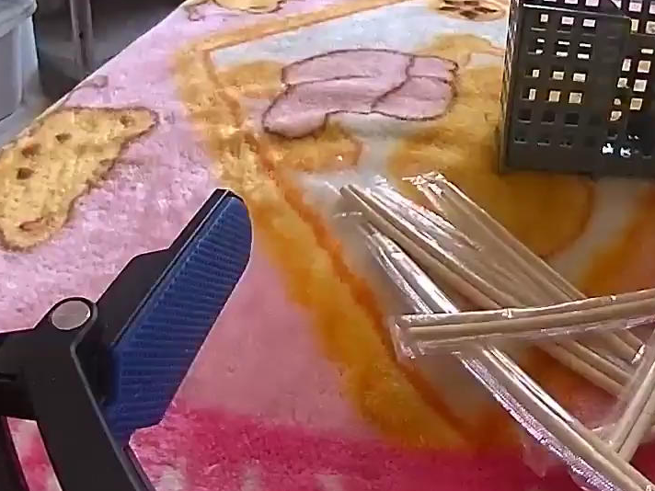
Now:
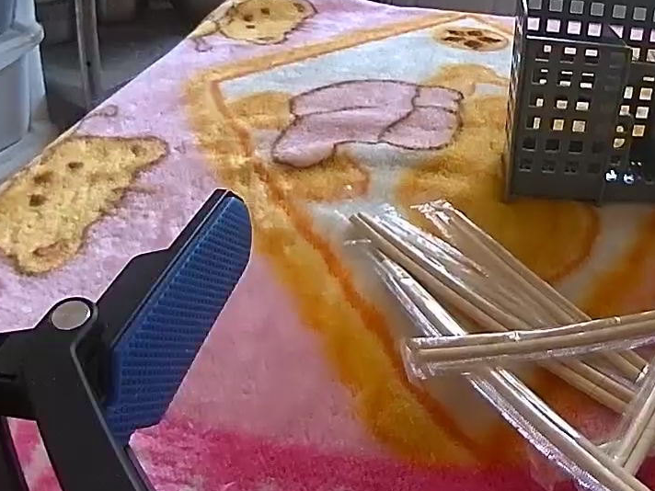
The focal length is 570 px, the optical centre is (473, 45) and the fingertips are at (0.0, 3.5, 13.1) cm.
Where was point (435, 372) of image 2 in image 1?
[425, 350]
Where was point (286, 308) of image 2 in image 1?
[274, 283]
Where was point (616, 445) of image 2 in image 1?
[611, 429]
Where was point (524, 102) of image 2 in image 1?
[520, 73]
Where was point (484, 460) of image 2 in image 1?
[474, 442]
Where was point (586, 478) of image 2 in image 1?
[579, 464]
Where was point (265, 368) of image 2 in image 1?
[251, 345]
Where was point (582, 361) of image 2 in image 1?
[577, 341]
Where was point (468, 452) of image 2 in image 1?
[458, 434]
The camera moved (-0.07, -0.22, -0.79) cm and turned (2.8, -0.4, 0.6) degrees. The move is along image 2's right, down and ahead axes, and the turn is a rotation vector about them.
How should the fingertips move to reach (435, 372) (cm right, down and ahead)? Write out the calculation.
In image 1: (425, 350)
Lens distortion: too large to triangulate
Estimated depth ≈ 18.5 cm
Right of the camera ≈ -1.4 cm
Down from the camera ≈ 12.1 cm
Offset = (right, down, depth) − fingertips = (-1.4, 12.1, 18.5) − (0.0, 3.5, 13.1) = (-1.4, 8.6, 5.4) cm
Between the fingers? no
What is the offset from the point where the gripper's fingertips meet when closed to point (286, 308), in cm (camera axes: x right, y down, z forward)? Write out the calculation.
In image 1: (274, 283)
Lens distortion: too large to triangulate
Estimated depth ≈ 22.9 cm
Right of the camera ≈ -8.5 cm
Down from the camera ≈ 12.0 cm
Offset = (right, down, depth) − fingertips = (-8.5, 12.0, 22.9) − (0.0, 3.5, 13.1) = (-8.5, 8.5, 9.8) cm
Between the fingers? no
